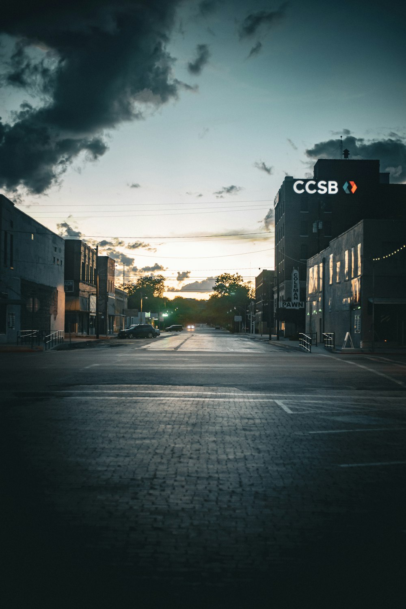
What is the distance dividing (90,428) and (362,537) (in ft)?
18.3

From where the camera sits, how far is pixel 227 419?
10000 millimetres

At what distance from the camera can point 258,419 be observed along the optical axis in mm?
10070

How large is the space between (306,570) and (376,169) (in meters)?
81.1

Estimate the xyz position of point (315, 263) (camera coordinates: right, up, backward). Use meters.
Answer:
(11.42, 4.15, -53.66)

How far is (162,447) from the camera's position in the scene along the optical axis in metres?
7.70

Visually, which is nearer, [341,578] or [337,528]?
[341,578]

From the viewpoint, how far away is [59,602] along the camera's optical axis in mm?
3395

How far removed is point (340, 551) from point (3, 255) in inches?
1518

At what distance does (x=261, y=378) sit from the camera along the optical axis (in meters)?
17.5

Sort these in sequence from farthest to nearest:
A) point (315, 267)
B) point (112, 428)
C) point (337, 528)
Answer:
point (315, 267)
point (112, 428)
point (337, 528)

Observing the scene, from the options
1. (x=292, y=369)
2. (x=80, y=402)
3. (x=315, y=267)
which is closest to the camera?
(x=80, y=402)

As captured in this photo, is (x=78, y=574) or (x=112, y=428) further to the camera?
(x=112, y=428)

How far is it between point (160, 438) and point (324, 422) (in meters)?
3.24

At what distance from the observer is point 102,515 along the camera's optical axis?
16.0 ft

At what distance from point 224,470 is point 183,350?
2844 centimetres

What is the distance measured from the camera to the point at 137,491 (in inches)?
221

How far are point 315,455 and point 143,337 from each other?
191 feet

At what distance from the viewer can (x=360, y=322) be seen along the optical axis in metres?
37.6

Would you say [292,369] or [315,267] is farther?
[315,267]

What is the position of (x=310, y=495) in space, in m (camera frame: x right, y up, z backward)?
(1.13, -1.99, -5.52)

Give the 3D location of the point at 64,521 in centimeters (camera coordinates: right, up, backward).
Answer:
(-124, -195, -472)

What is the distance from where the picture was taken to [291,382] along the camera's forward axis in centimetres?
1644
